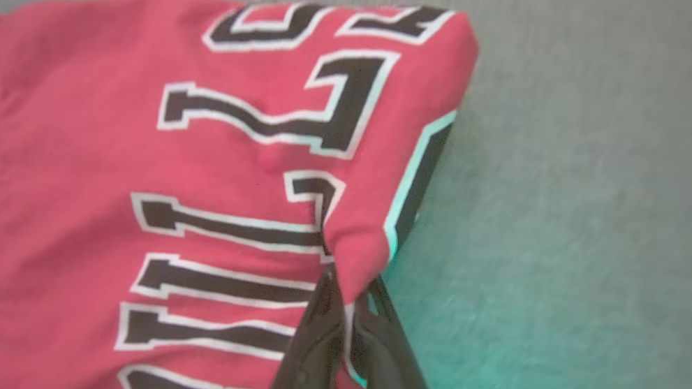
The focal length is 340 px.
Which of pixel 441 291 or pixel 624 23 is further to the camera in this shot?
pixel 624 23

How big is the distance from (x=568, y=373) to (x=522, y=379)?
1.5 cm

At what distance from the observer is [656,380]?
0.339 feet

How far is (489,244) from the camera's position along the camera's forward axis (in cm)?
11.9

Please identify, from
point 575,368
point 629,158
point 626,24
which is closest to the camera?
point 575,368

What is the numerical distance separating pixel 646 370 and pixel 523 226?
6.2 centimetres

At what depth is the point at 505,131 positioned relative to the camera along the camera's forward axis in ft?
0.437

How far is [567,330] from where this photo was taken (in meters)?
0.109

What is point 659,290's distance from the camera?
113mm

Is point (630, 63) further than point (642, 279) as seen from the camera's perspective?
Yes

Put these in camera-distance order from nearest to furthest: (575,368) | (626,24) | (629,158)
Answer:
(575,368)
(629,158)
(626,24)

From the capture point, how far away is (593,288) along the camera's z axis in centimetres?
11.4

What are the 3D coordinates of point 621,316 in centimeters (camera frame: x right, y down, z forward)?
(9.4, 4.1, 11.0)

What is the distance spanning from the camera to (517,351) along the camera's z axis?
108mm

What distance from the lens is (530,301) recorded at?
11.3cm

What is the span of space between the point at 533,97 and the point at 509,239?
58mm

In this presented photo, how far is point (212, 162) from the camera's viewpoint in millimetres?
122

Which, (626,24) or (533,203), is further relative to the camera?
(626,24)

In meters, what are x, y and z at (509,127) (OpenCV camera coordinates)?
(0.061, -0.025, 0.134)

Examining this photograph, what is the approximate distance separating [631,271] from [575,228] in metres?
0.024

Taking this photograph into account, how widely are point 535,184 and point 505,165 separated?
0.013m

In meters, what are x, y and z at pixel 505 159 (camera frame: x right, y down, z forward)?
(0.059, -0.013, 0.130)

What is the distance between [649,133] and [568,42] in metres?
0.048
